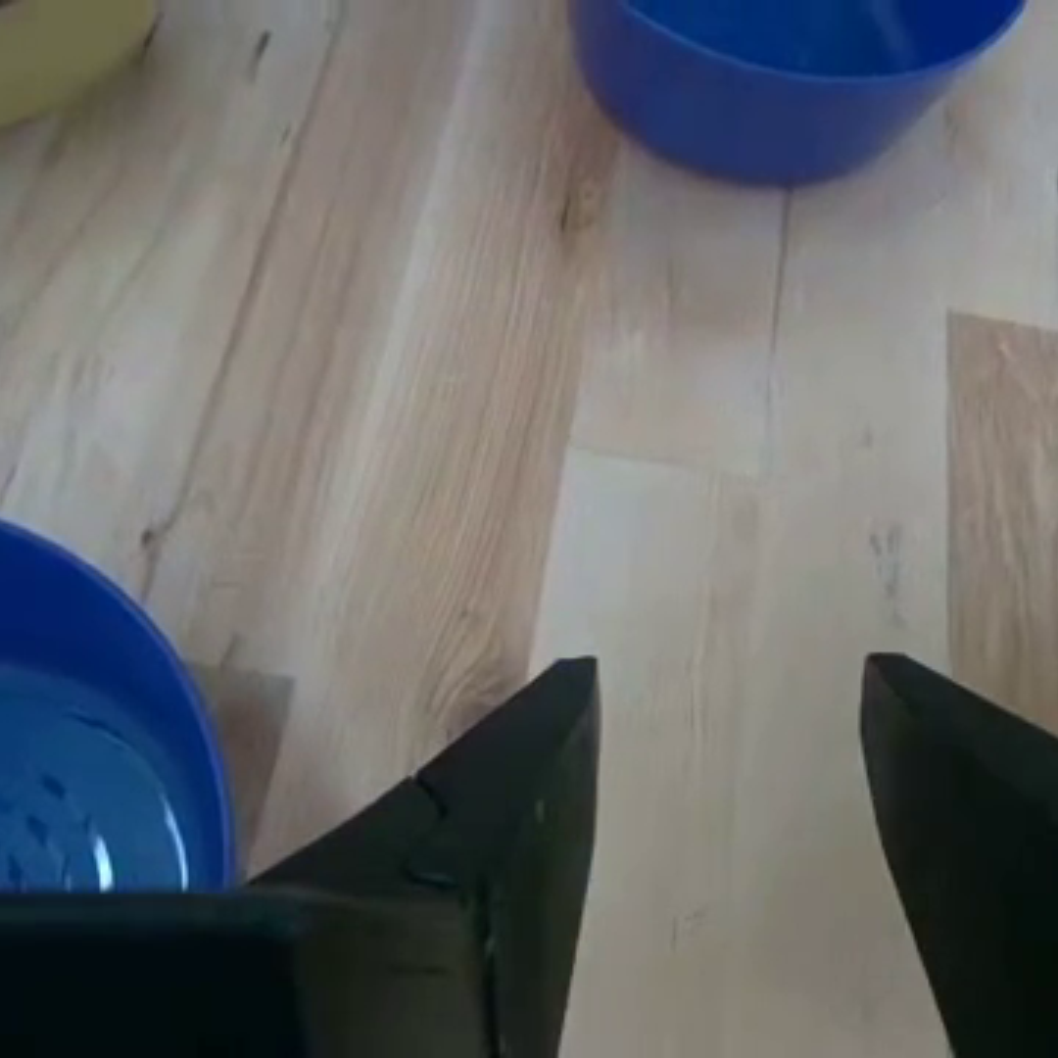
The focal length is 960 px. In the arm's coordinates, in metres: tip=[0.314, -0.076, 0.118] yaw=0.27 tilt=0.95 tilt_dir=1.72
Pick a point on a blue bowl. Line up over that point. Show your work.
Blue bowl: pixel (768, 89)
Where the gripper would land: (637, 886)
Gap right in the picture: about 0.017 m
Gap up in the picture: about 0.152 m
Picture right, in the arm's axes = (cos(yaw), sin(yaw)) = (cos(0.27), sin(0.27)) = (0.964, 0.267)
Picture up, in the arm's axes = (-sin(yaw), cos(yaw)) = (-0.267, 0.964)
Move = gap right * picture right + gap up * picture up = 0.017 * (0.964, 0.267) + 0.152 * (-0.267, 0.964) = (-0.024, 0.151) m
New position = tip + move = (0.314, -0.076) + (-0.024, 0.151) = (0.290, 0.075) m
Length of the move = sqrt((-0.024)^2 + 0.151^2) = 0.153 m
Lined up before the move (within 0.02 m)? 0.153 >= 0.02, so no
